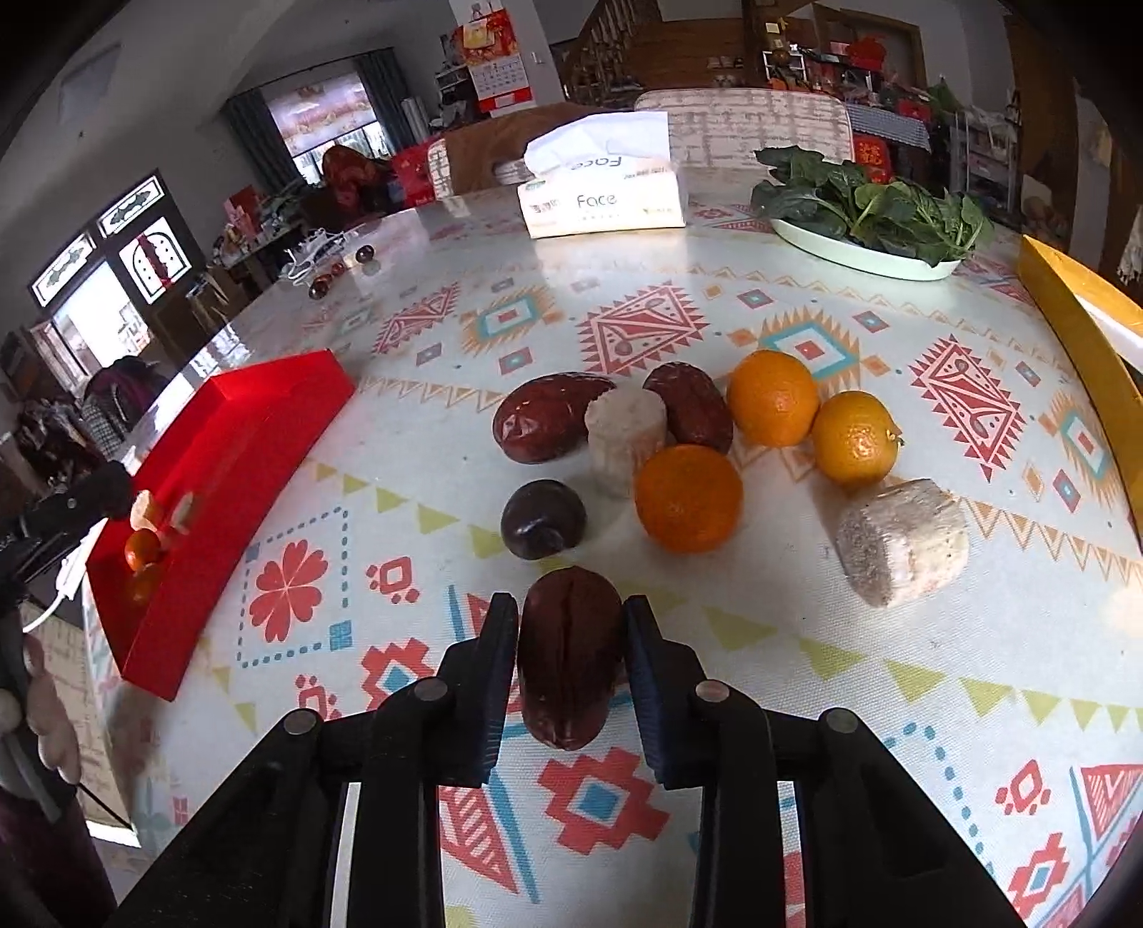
Along the camera's axes, how far is it from the plum seen at (543, 517) to the long red date seen at (567, 654) in each of left/right, up/down and forward/back? Measure in cm. Positive means right and down and forward.
[+0.7, +3.1, -3.7]
Should the red tray seen at (236, 428) go down or up in the frame in order to reach the long red date seen at (567, 654)?
down
In the robot's view, is the plum seen at (543, 517) wider than 7 cm? Answer yes or no.
no
With the camera as the reference point, is the red tray seen at (236, 428) closer or farther than the plum seen at (543, 517)?
farther
Which is it in the photo: is the red tray seen at (236, 428) to the left or to the right of the long red date seen at (567, 654)?
left
